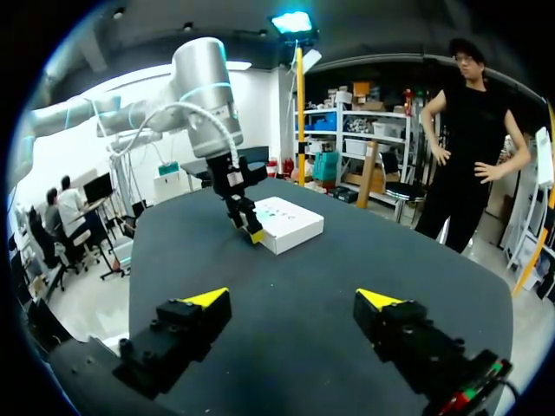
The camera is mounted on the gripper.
Measured from the camera, the closer of the dark table at x=311, y=347 and the box at x=291, y=224 is the dark table.
